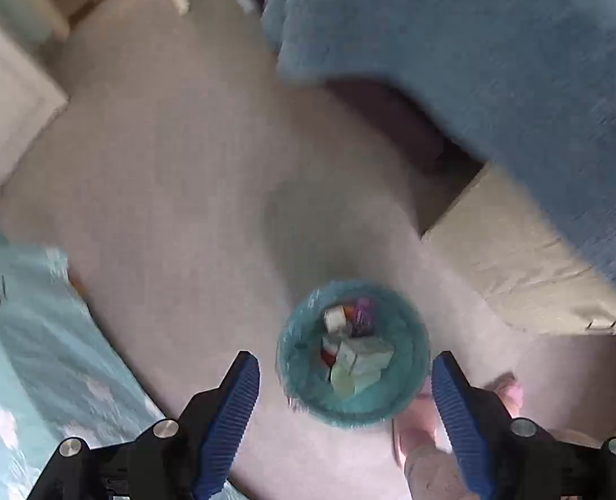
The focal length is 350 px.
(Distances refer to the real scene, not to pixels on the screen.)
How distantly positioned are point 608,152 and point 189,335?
827 millimetres

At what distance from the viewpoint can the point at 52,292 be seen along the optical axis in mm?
633

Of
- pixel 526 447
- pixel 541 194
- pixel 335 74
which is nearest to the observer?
pixel 526 447

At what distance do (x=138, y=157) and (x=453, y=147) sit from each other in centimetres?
84.1

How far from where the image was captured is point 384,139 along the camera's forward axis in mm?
847

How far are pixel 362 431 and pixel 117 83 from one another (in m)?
1.344

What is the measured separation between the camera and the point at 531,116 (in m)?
0.168

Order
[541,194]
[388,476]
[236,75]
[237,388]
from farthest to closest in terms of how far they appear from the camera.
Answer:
[236,75]
[388,476]
[541,194]
[237,388]

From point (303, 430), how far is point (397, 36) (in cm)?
76.3

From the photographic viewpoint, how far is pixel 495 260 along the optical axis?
1.728ft

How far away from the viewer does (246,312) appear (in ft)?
2.575

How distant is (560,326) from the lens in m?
0.472

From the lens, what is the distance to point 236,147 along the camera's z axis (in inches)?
34.97

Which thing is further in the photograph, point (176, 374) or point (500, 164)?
point (176, 374)

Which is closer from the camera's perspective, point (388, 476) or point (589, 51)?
point (589, 51)

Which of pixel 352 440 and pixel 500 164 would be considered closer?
pixel 500 164

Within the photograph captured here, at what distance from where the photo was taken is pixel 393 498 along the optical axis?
0.667 metres

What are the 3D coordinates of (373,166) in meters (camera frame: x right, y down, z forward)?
(0.159, -0.210, 0.838)

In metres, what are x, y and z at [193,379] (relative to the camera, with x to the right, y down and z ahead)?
(-0.277, 0.299, 0.752)

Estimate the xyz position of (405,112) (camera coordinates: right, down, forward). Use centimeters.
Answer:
(18.4, -27.5, 63.2)

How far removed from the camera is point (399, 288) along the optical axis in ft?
2.535

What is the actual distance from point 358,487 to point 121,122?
1.247 metres

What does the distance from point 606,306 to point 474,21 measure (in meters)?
0.387
